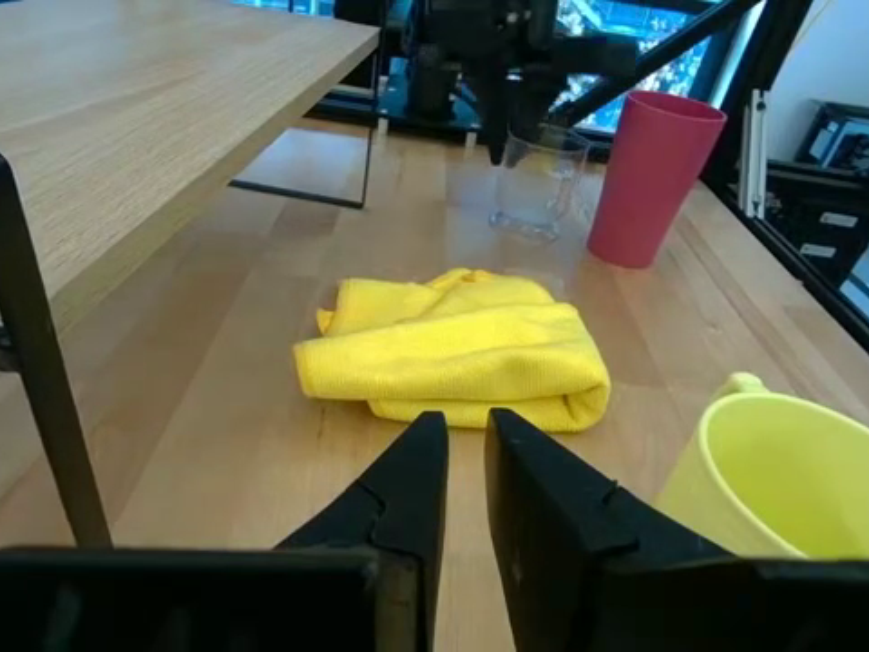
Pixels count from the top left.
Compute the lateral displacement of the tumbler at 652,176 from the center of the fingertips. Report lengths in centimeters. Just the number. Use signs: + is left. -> -18.0
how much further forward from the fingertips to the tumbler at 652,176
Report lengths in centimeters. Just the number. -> 37.7
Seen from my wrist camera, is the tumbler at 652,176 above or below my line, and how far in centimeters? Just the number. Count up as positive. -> 1.3
